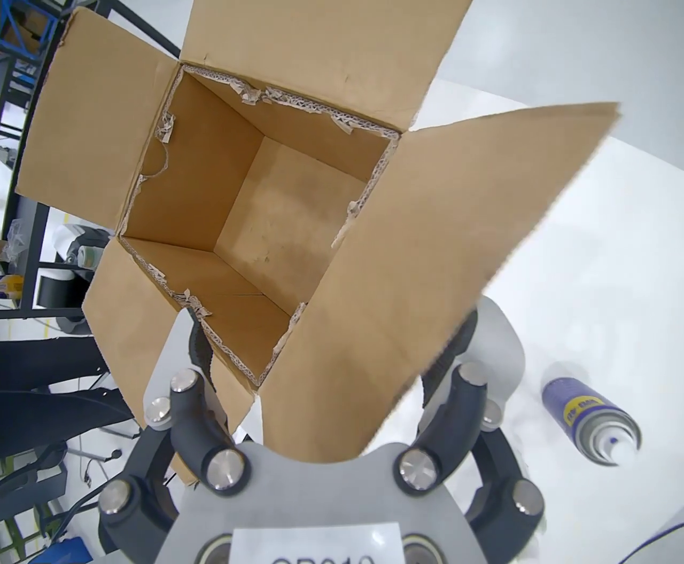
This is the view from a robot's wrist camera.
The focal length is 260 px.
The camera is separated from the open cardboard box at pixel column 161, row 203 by 35 centimetres.
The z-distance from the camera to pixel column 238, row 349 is 26 centimetres.
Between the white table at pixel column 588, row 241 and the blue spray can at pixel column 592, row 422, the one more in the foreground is the blue spray can.
